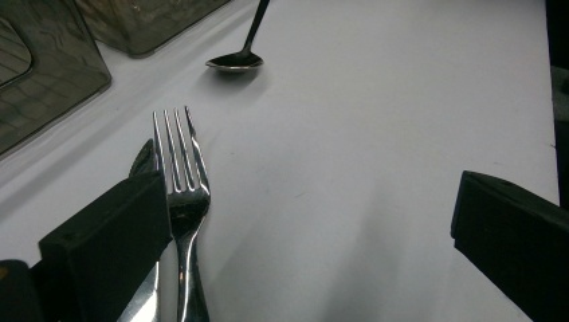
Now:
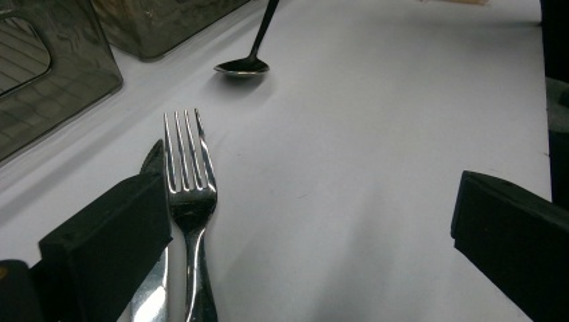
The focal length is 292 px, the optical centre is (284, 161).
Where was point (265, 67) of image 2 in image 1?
[258, 61]
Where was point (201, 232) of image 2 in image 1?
[194, 236]
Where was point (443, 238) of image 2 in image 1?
[445, 237]
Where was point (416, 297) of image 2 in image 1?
[419, 299]
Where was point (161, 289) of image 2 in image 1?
[152, 297]
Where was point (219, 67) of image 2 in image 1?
[211, 62]
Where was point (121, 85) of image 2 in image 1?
[110, 83]
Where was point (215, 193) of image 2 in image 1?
[208, 194]
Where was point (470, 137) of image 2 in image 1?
[473, 130]
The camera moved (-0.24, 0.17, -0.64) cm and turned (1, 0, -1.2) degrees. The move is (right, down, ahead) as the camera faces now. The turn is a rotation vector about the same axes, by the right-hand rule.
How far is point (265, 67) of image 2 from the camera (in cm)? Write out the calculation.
Match in image 1: (258, 61)
Lens distortion: small
With the camera's turn undone = (258, 61) rotated by (-1, 0, 1.2) degrees = (260, 66)
Disparity in x = 260 - 265 = -5 px, too small to triangulate
Estimated depth ≈ 20.1 cm
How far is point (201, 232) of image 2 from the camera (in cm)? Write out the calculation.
Match in image 1: (194, 236)
Lens distortion: small
With the camera's turn undone = (194, 236) rotated by (-1, 0, 1.2) degrees = (192, 240)
Disparity in x = 192 - 201 = -9 px, too small to triangulate
Estimated depth ≈ 13.1 cm
